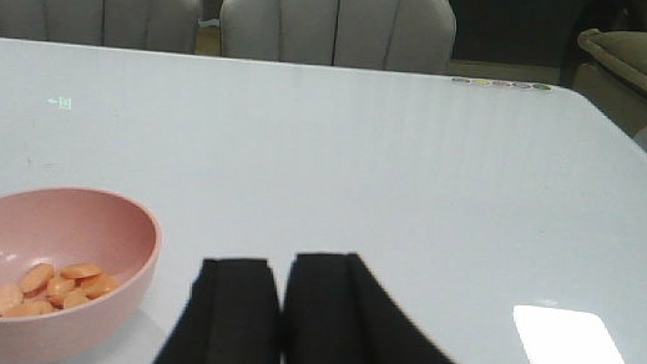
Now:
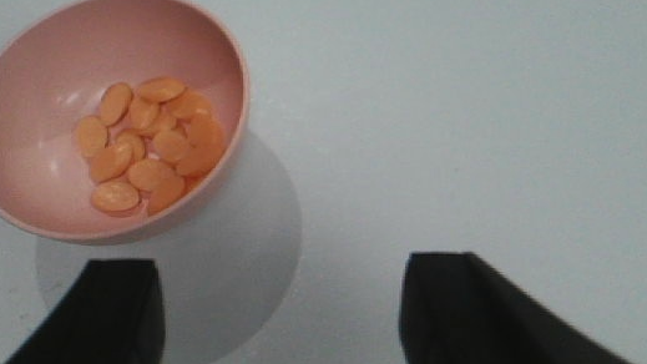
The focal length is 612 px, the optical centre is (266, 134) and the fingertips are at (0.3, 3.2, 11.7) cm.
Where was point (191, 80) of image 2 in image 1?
[107, 266]
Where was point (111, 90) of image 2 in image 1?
[36, 268]
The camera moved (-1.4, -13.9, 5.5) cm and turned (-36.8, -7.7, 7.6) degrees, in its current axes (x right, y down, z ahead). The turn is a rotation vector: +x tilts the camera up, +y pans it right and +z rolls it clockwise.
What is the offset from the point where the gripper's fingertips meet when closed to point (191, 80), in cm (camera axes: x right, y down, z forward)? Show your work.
Same point in image 1: (107, 266)
Lens distortion: small
Corrected for the turn = (107, 266) rotated by (36.8, 7.7, -7.6) degrees = (179, -128)
Parallax in y = -128 − 80 = -208 px
Pixels from centre = -128 − 134 = -262 px
Depth = (focal length × move down − pixels from centre × move ahead) / parallax = (612 × (-13.9) − (-262) × 5.5) / (-208) = (-8506.8 − (-1441)) / (-208) = -7065.8 / (-208) = 34.0 cm
Right of the camera = (x − centre x) × depth / focal length = (191 − 266) × 34.0 / 612 = -4.2 cm
Down from the camera = (y − centre y) × depth / focal length = (80 − 134) × 34.0 / 612 = -3.0 cm
From the fingertips = (right, down, depth) − fingertips = (-4.2, -3.0, 34.0) − (0.3, 3.2, 11.7) = (-4.5, -6.2, 22.3) cm
Is that point where the fingertips would close? no
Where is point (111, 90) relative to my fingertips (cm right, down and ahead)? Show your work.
Same point in image 1: (36, 268)
Lens distortion: small
Corrected for the turn = (36, 268) rotated by (36.8, 7.7, -7.6) degrees = (111, -115)
Parallax in y = -115 − 90 = -205 px
Pixels from centre = -115 − 134 = -249 px
Depth = (focal length × move down − pixels from centre × move ahead) / parallax = (612 × (-13.9) − (-249) × 5.5) / (-205) = (-8506.8 − (-1369.5)) / (-205) = -7137.3 / (-205) = 34.8 cm
Right of the camera = (x − centre x) × depth / focal length = (111 − 266) × 34.8 / 612 = -8.8 cm
Down from the camera = (y − centre y) × depth / focal length = (90 − 134) × 34.8 / 612 = -2.5 cm
From the fingertips = (right, down, depth) − fingertips = (-8.8, -2.5, 34.8) − (0.3, 3.2, 11.7) = (-9.1, -5.7, 23.1) cm
Is that point where the fingertips would close? no
